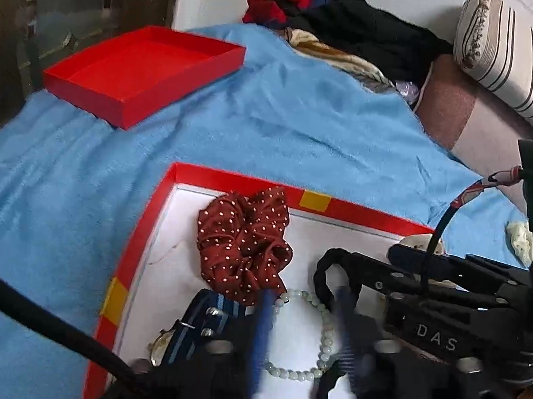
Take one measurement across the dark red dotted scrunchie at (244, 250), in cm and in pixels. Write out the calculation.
Real size: about 5.6 cm
Edge pixels: (200, 254), (286, 242)
Size in the image = sqrt((286 - 200)^2 + (254 - 242)^2) = 87 px
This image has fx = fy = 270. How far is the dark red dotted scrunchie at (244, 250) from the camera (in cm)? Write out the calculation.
Distance = focal length * real size / size in the image = 270 * 5.6 / 87 = 17.4 cm
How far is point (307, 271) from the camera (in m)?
0.208
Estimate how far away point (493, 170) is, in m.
0.519
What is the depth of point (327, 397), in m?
0.149
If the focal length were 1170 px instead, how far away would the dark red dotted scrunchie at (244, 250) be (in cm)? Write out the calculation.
Distance = focal length * real size / size in the image = 1170 * 5.6 / 87 = 75.3 cm
